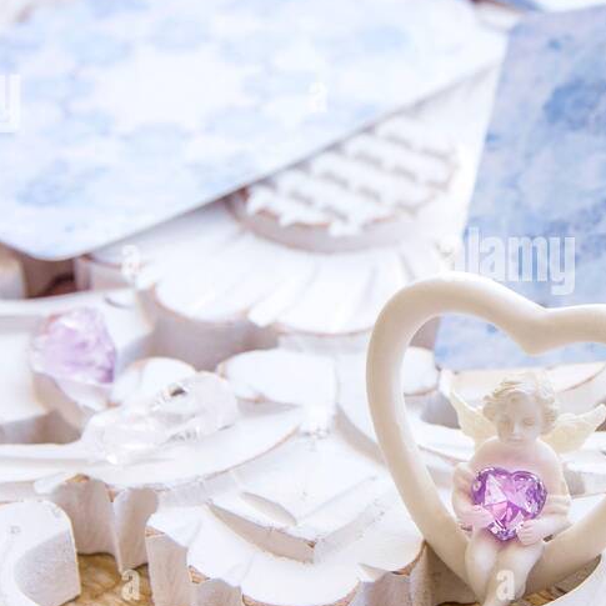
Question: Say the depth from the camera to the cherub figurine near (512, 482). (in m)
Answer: Around 0.389 metres.

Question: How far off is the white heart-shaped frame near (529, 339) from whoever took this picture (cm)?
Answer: Looks like 37.5 centimetres.

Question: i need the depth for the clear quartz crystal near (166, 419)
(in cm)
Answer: Depth: 42.7 centimetres.

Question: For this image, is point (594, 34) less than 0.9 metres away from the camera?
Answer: Yes.

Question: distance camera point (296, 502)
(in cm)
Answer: 40.9 centimetres from the camera.

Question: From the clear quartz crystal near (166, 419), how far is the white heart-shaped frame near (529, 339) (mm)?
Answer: Just about 82 millimetres.

